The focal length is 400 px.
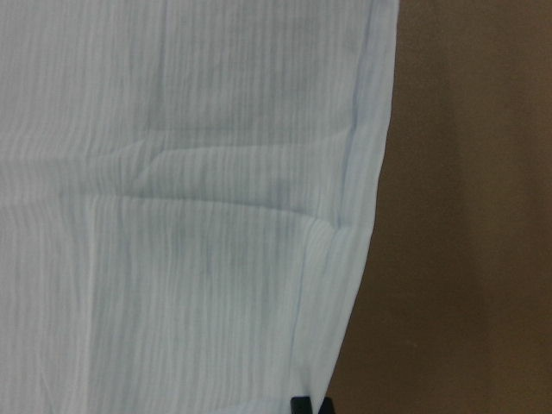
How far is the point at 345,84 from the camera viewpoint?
0.207 metres

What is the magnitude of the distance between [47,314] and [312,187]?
15.7 centimetres

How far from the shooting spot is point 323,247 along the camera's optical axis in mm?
199

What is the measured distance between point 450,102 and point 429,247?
0.244ft

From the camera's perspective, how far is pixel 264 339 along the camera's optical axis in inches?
7.97

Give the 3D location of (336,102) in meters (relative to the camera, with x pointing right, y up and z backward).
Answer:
(0.031, 0.054, -0.207)

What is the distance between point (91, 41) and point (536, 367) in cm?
28.6

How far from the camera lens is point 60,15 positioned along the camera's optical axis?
224 millimetres

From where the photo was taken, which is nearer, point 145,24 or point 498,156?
point 498,156

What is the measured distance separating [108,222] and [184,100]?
0.251ft

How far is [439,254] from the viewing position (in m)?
0.198

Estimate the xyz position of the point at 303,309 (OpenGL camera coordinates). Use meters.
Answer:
(0.013, -0.051, -0.196)

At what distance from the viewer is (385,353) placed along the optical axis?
19.7 cm

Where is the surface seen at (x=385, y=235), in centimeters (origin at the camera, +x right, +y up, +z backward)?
(5.4, -1.5, -20.1)

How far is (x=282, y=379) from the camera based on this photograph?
0.624 ft

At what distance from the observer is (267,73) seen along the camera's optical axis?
21.1cm

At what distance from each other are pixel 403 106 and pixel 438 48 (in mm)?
35

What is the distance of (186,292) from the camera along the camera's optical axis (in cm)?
20.7

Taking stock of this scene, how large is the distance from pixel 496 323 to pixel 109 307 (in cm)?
19.5
